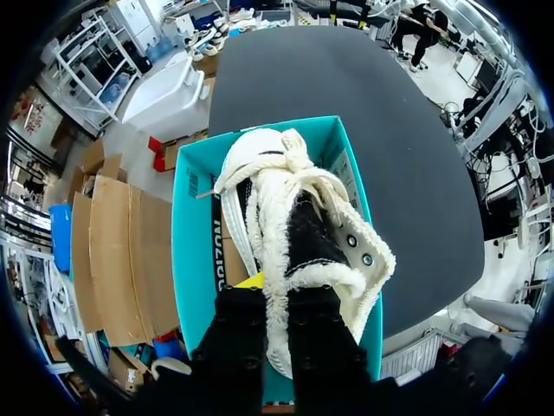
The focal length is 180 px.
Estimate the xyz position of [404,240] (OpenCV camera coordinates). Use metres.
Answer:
(0.248, 0.072, 0.294)

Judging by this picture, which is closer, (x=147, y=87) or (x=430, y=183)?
(x=430, y=183)

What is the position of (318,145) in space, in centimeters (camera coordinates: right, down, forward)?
(5.8, -8.6, 25.5)

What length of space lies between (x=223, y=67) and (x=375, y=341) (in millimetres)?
800

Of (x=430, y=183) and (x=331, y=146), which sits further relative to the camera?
(x=430, y=183)

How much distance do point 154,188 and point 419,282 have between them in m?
1.664

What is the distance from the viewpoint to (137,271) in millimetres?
383

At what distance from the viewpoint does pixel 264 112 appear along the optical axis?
0.411 m

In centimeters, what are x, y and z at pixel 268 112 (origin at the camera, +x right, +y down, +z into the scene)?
(-2.5, -22.4, 40.9)

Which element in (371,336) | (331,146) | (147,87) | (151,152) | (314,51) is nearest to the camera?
(371,336)

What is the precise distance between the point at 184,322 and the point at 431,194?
504 mm

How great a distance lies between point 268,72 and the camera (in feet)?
1.502

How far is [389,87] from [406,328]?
64.9cm

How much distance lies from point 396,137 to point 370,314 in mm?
388

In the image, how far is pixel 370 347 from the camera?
152 millimetres

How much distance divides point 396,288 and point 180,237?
37.4 centimetres

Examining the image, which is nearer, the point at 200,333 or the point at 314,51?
the point at 200,333

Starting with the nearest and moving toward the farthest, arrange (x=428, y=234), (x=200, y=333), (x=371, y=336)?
(x=371, y=336) < (x=200, y=333) < (x=428, y=234)

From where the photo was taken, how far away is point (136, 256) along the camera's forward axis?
39.7 cm

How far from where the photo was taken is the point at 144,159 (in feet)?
4.462

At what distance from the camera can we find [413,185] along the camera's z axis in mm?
321

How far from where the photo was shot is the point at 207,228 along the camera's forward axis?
10.13 inches

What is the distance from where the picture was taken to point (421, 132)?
13.92 inches
